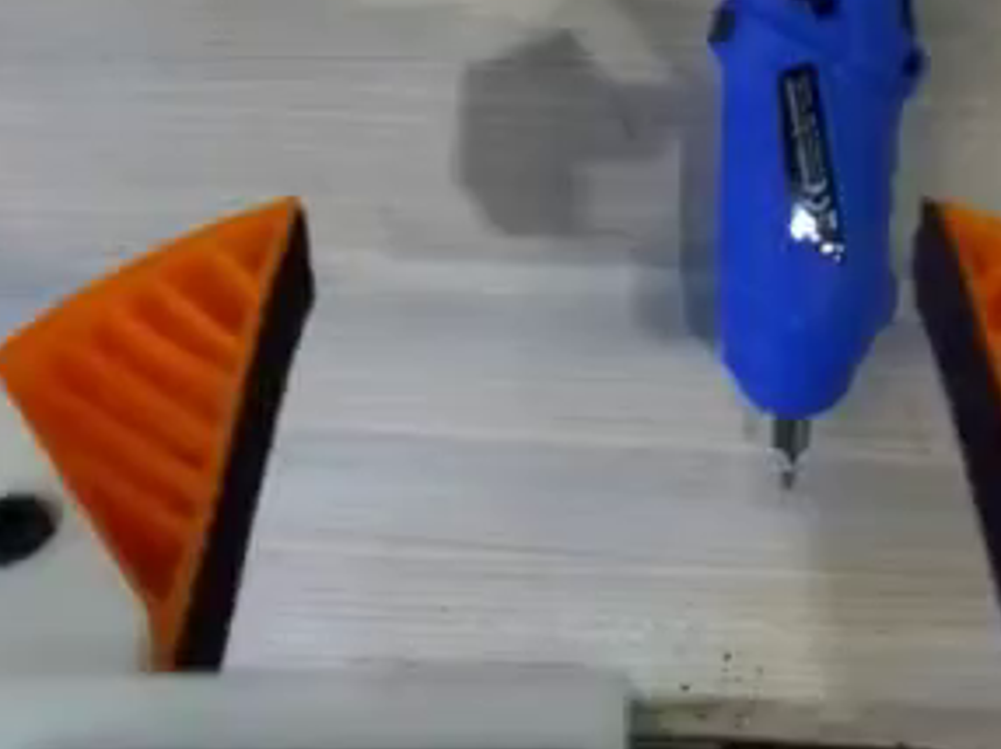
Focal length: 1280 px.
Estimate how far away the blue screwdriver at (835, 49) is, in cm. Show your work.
Real size ≈ 5.1 cm
Opposite edges: (715, 49), (918, 49)
Apparent size = 918 - 715 = 203 px
Distance = focal length * real size / apparent size = 1280 * 5.1 / 203 = 32.2 cm
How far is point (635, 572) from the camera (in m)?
0.397
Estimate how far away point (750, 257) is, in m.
0.330
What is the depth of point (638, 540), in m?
0.394
